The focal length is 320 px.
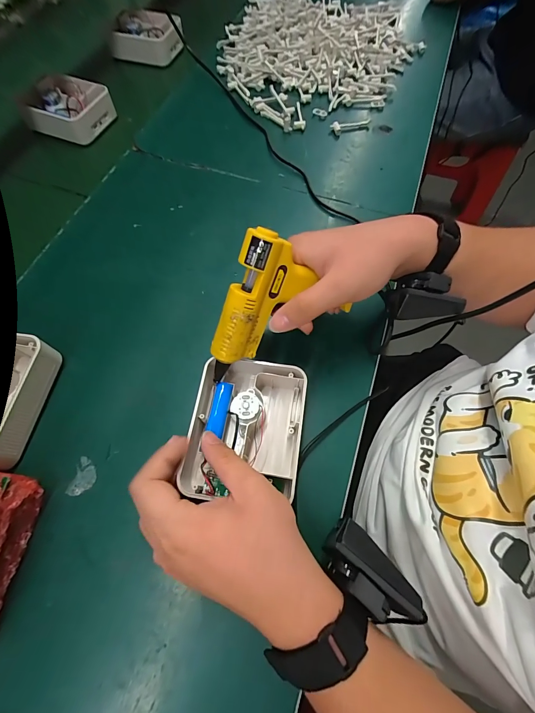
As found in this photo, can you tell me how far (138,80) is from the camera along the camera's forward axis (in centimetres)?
66.9

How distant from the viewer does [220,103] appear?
1.848 ft

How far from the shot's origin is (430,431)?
1.162 ft

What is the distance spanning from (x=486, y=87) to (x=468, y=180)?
644mm

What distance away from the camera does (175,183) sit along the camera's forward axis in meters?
0.47

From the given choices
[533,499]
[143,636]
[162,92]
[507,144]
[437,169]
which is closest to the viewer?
[533,499]

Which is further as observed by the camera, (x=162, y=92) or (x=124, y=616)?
(x=162, y=92)

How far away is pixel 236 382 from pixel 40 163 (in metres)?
0.56

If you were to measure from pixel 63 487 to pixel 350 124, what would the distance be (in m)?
0.64

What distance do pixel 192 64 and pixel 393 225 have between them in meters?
0.59

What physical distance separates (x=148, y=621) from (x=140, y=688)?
0.04 meters

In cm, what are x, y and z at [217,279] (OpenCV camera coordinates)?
(-6.2, -9.6, 39.3)

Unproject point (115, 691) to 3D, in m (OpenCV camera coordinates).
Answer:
(-0.115, 0.254, 0.240)

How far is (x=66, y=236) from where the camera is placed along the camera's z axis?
418 millimetres

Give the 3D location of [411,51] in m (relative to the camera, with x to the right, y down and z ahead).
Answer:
(0.279, -0.591, 0.616)

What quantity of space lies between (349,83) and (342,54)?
73 mm

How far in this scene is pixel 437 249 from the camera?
0.915 ft

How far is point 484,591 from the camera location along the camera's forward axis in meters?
0.25

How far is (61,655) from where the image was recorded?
0.824 feet

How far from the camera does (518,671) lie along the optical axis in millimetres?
219

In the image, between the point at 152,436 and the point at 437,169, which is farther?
the point at 437,169

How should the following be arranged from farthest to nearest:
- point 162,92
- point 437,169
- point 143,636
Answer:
point 437,169, point 162,92, point 143,636
